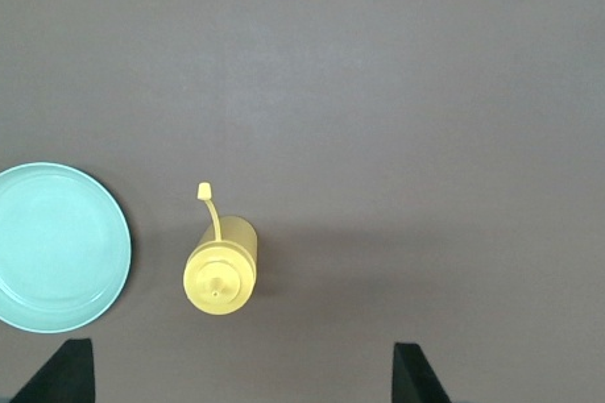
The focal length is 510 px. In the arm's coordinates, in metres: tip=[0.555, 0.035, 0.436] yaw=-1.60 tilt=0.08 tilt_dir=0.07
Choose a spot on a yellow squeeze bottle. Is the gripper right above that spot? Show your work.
Yellow squeeze bottle: at (220, 266)
Where the gripper would land: (272, 207)
Gap right in the picture ≈ -0.042 m
Gap up in the picture ≈ -0.032 m
Picture right, in the arm's axes = (cos(yaw), sin(yaw)) = (cos(-1.60), sin(-1.60)) = (-0.029, -1.000)
Picture up, in the arm's axes = (-sin(yaw), cos(yaw)) = (1.000, -0.029)
Move = gap right × picture right + gap up × picture up = -0.042 × (-0.029, -1.000) + (-0.032) × (1.000, -0.029) = (-0.031, 0.043) m
Goal = tip + move = (0.555, 0.035) + (-0.031, 0.043) = (0.524, 0.078) m
Length of the move = √((-0.031)² + 0.043²) = 0.053 m
Lined up (within 0.02 m)? 0.053 ≥ 0.02, so no
